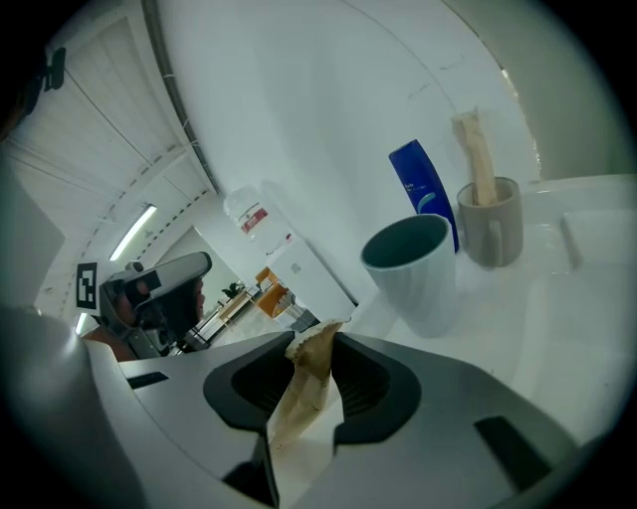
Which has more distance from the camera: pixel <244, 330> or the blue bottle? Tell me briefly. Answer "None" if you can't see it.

Looks like pixel <244, 330>.

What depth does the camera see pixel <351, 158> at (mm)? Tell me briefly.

Close to 328 mm.

